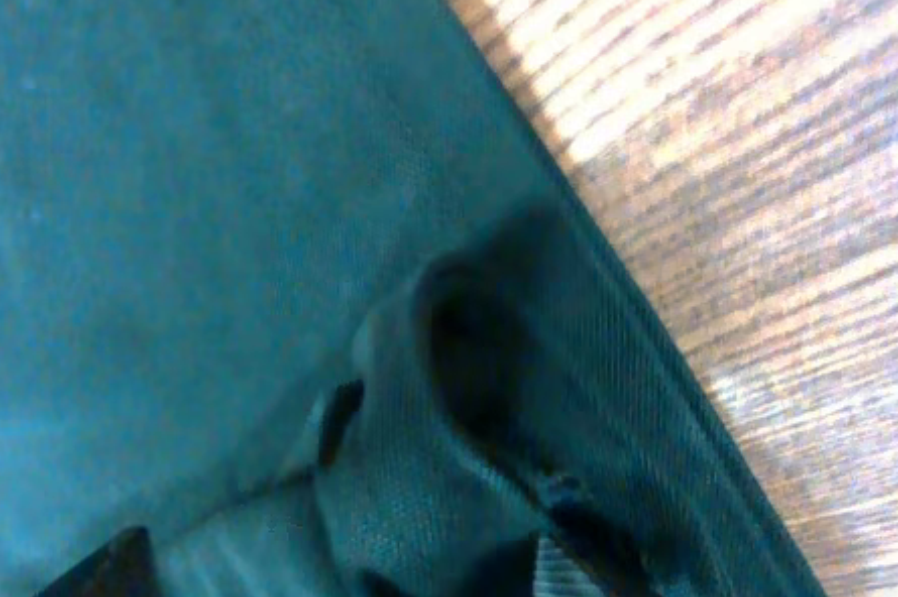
Q: tcp to the dark fabric at 180,279 along the approach axis, how far
Tell me briefly.
A: Looks like 2.5 inches.
Q: In image space from the wrist cam, does the gripper go up or down toward the dark fabric at 180,279? Tell me briefly.
A: Direction: up.
Q: If you want to line up with the dark fabric at 180,279, is it a left or a right move? Tell me briefly.
A: From what I can see, left.
